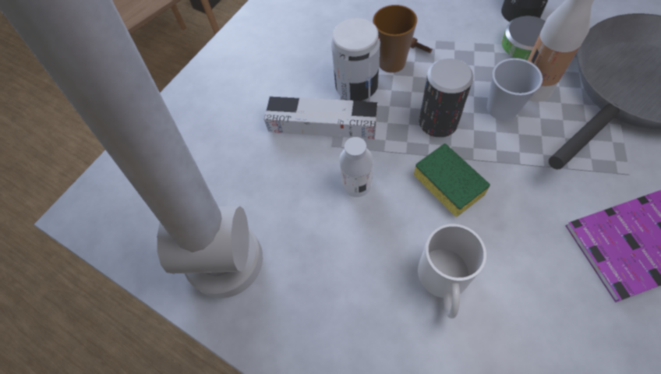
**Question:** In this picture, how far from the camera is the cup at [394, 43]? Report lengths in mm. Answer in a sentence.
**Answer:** The depth of the cup at [394, 43] is 705 mm.

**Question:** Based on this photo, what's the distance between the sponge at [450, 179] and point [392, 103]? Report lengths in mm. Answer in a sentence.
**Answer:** The vector from the sponge at [450, 179] to point [392, 103] has a length of 194 mm.

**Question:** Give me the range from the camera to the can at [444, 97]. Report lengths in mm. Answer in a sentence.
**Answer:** Looking through the camera, the can at [444, 97] is about 612 mm away.

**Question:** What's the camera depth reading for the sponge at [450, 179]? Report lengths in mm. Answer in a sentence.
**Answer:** The z-distance from the camera to the sponge at [450, 179] is 631 mm.

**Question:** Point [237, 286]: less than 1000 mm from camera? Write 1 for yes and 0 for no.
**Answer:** 1

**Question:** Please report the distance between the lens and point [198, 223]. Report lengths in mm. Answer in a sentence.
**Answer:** Point [198, 223] appears at a camera distance of 475 mm.

